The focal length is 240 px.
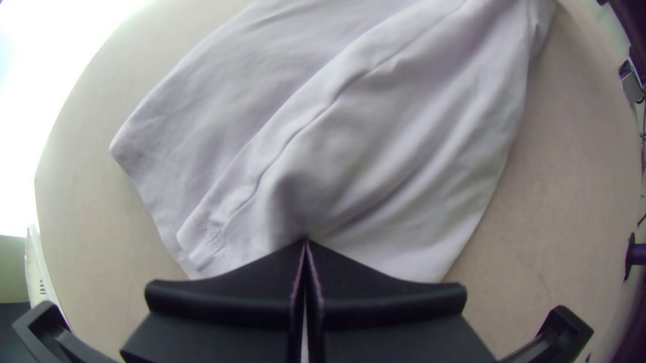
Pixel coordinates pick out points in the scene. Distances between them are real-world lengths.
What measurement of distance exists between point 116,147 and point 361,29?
7.09 inches

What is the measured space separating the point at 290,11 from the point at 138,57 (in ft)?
0.526

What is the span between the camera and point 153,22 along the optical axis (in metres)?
0.163

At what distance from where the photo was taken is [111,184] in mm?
136

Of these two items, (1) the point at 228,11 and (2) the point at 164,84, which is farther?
(1) the point at 228,11

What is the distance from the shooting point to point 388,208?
10.8 cm

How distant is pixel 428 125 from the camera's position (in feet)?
0.364

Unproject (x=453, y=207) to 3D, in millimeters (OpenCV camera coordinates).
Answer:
(67, 13, 107)

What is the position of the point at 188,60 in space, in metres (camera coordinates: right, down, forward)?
(-0.091, -0.084, 0.128)

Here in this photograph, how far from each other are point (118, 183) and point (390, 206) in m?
0.194

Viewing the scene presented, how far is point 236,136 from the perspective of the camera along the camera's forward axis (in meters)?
0.122

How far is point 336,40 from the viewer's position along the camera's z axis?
0.126 meters

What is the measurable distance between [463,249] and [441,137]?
60 millimetres

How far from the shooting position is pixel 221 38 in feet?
0.430

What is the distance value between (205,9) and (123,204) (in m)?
0.183

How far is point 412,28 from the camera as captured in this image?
11.7 centimetres

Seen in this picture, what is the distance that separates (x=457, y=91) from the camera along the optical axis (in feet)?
0.374

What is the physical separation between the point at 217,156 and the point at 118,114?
0.440 ft

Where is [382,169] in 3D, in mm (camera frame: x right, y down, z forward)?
(28, -6, 108)

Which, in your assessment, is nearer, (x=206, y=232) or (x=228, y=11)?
(x=206, y=232)
